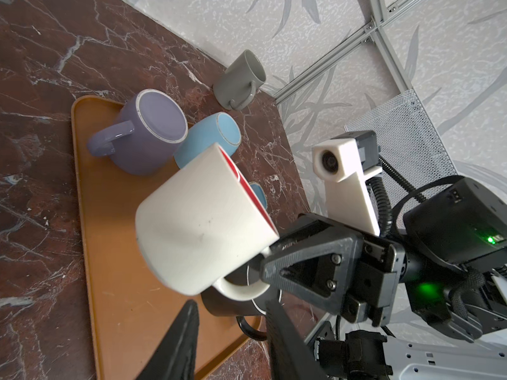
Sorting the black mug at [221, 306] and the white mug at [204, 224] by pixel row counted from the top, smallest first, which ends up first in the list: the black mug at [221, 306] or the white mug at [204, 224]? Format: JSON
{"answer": "the white mug"}

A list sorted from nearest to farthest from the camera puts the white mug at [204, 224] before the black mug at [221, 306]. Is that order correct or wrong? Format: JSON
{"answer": "correct"}

